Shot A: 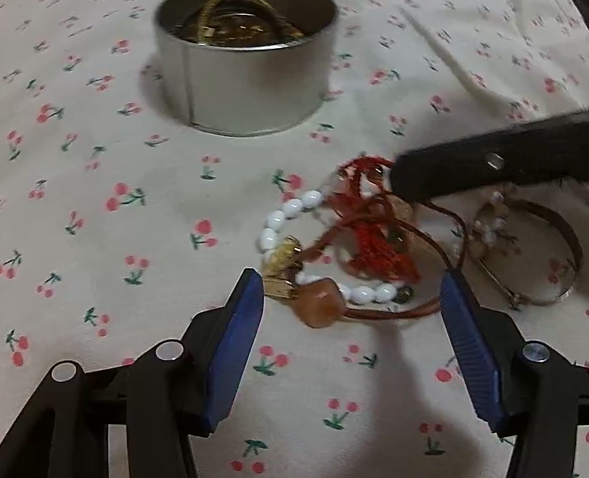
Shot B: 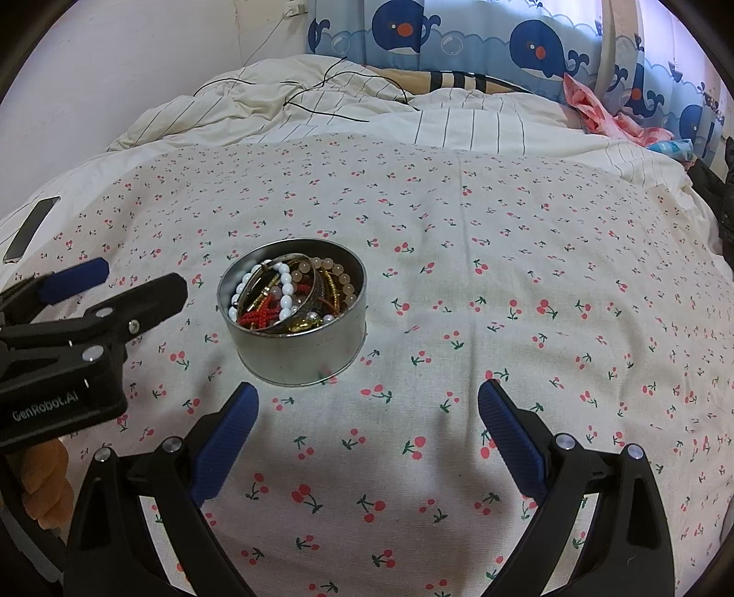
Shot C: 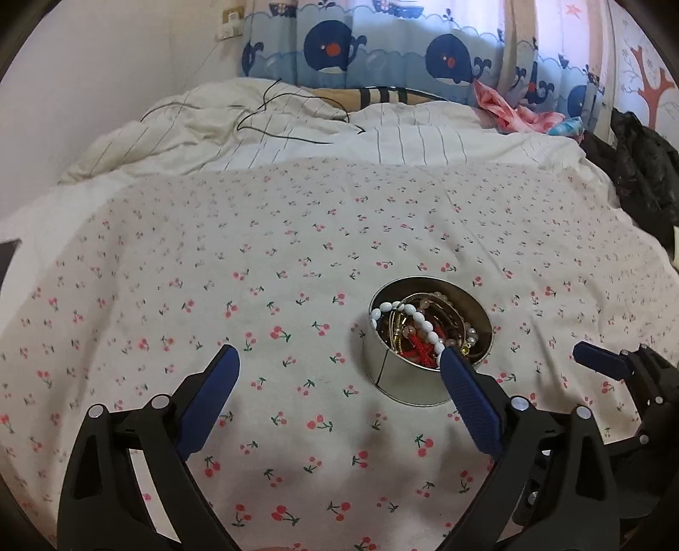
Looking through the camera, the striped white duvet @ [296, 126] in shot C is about 645mm away.
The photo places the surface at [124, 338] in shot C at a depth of 207mm.
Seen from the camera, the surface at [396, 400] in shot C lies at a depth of 175mm.
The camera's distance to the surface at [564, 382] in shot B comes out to 150mm.
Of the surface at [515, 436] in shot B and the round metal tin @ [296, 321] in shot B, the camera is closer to the surface at [515, 436] in shot B.
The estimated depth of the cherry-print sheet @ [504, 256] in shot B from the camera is 230mm.
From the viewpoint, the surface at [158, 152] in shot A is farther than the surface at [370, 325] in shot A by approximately 28mm.
